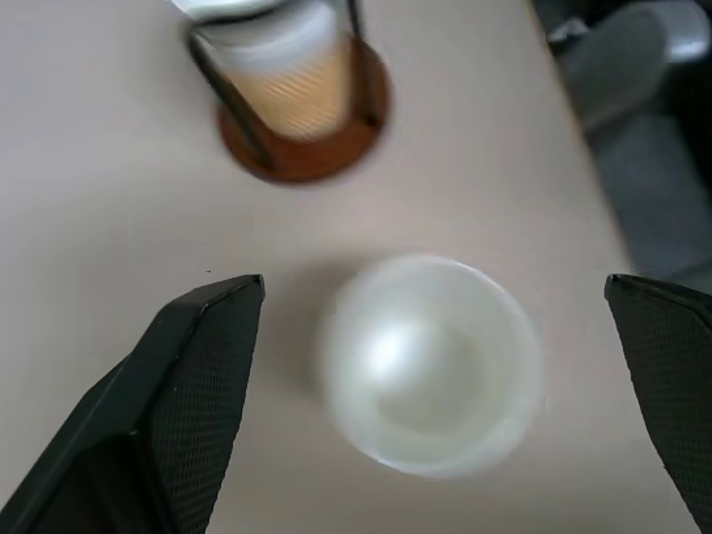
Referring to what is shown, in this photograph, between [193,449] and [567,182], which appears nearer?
[193,449]

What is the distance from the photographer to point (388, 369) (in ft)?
0.75

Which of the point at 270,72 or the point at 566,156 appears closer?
the point at 270,72

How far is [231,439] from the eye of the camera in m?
0.09

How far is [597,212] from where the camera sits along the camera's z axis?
0.27m

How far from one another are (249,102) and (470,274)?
136mm

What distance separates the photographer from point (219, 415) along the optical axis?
8.0 centimetres

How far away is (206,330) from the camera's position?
76mm

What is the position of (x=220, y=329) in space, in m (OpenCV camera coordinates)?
(-0.021, 0.010, 0.081)

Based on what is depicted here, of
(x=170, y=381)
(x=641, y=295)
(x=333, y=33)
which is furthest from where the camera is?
(x=333, y=33)

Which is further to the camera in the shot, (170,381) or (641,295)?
(641,295)

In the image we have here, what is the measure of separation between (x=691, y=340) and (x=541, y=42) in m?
0.28

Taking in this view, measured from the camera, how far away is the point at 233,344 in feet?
0.28

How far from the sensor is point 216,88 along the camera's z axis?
232 mm

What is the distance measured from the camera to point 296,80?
0.23 meters

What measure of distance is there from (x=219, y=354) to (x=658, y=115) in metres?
0.47

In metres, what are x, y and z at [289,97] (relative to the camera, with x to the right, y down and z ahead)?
(-0.030, -0.079, 0.238)

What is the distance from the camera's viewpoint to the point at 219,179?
0.30 m

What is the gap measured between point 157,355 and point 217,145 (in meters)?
0.26

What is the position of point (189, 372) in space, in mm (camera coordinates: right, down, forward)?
(-22, 14, 70)

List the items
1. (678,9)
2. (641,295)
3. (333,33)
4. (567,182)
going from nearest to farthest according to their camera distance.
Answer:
(641,295)
(333,33)
(567,182)
(678,9)
